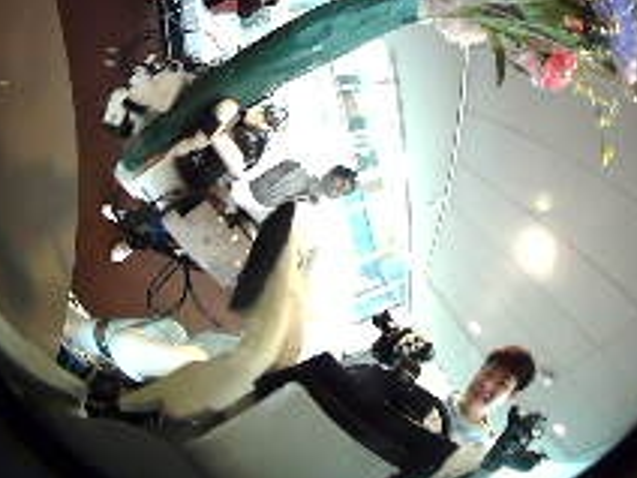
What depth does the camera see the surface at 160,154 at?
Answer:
I'd estimate 14.5 cm.
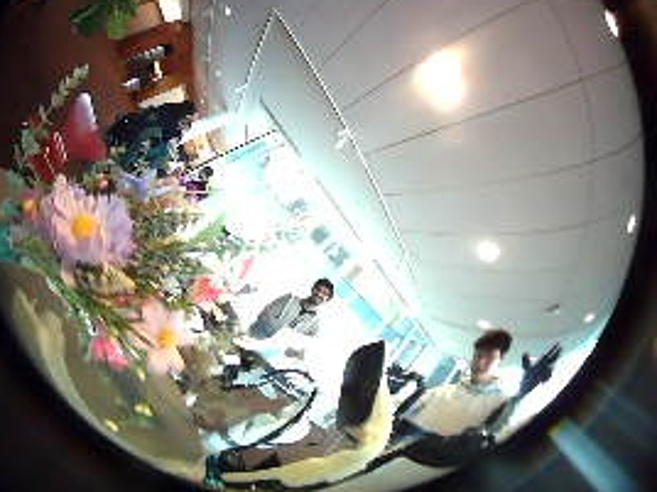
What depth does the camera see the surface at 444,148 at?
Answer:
I'd estimate 128.4 cm.
